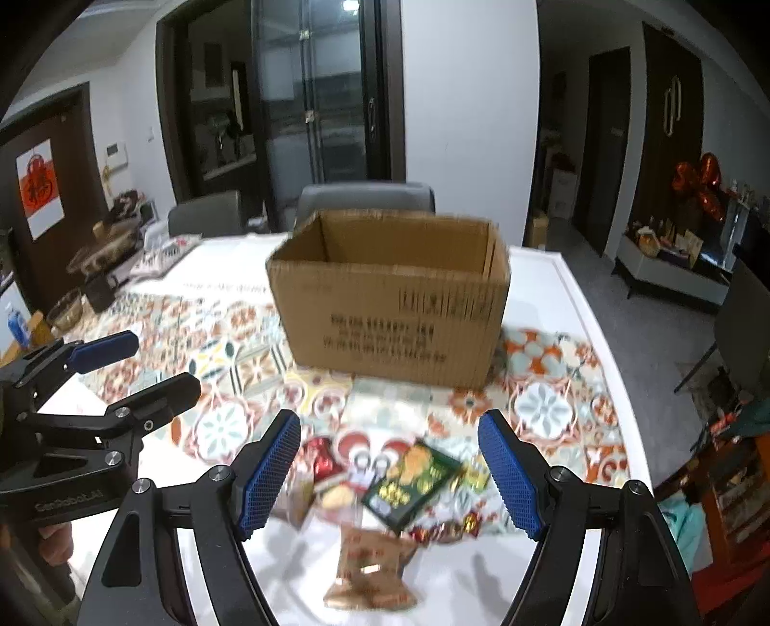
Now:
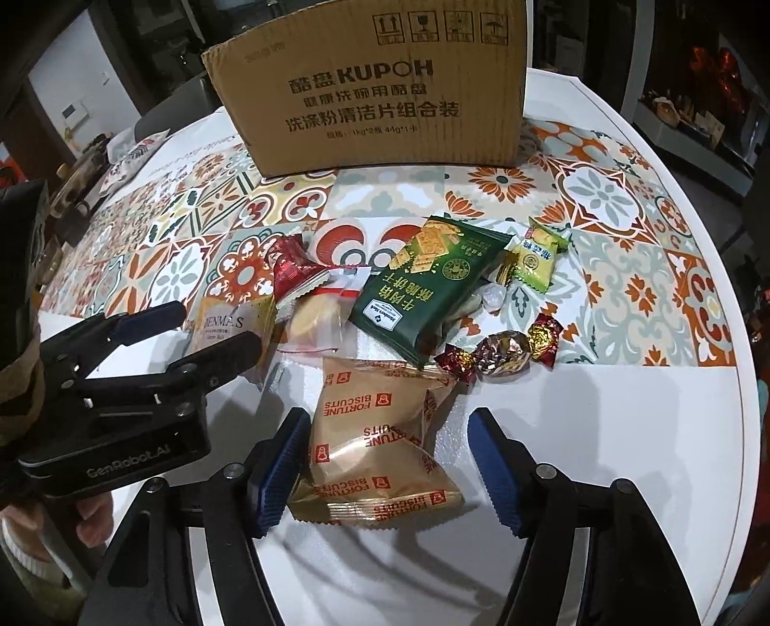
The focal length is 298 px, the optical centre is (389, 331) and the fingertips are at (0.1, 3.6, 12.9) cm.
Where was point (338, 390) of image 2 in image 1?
[352, 546]
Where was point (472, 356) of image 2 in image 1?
[428, 531]
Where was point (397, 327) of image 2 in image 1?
[388, 516]
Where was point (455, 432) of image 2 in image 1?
[414, 568]
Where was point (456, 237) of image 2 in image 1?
[429, 462]
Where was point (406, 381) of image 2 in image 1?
[391, 543]
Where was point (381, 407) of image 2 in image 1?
[378, 557]
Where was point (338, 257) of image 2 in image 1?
[352, 456]
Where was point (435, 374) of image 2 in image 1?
[405, 540]
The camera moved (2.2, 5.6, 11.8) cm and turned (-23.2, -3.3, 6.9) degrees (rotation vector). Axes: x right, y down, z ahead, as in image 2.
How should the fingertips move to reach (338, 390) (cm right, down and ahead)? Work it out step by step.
Same point in image 1: (352, 546)
Lens distortion: large, but it has little effect on this depth
With the camera's turn undone = (352, 546) rotated by (23.2, 3.3, -6.9) degrees = (389, 399)
Shift in x = 389 - 338 = 51 px
Pixels from centre = 389 - 389 = 0 px
Depth = (focal length * move right - pixels from centre * move ahead) / shift = (298 * 2.2 - 0 * 11.8) / 51 = (655.6 - 0) / 51 = 655.6 / 51 = 12.9 cm
Right of the camera = (x - centre x) * depth / focal length = (338 - 389) * 12.9 / 298 = -2.2 cm
Down from the camera = (y - centre y) * depth / focal length = (390 - 331) * 12.9 / 298 = 2.6 cm
From the fingertips = (right, down, depth) - fingertips = (-2.2, 2.6, 12.9) - (0.1, 3.6, 12.9) = (-2.3, -1.0, 0.0) cm
Is that point where the fingertips would close? maybe
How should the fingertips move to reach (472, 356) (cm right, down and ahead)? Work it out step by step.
Same point in image 1: (428, 531)
Lens distortion: too large to triangulate
Depth ≈ 13.3 cm
Right of the camera = (x - centre x) * depth / focal length = (472 - 389) * 13.3 / 298 = 3.7 cm
Down from the camera = (y - centre y) * depth / focal length = (356 - 331) * 13.3 / 298 = 1.1 cm
From the fingertips = (right, down, depth) - fingertips = (3.7, 1.1, 13.3) - (0.1, 3.6, 12.9) = (3.6, -2.5, 0.4) cm
Is that point where the fingertips would close? no
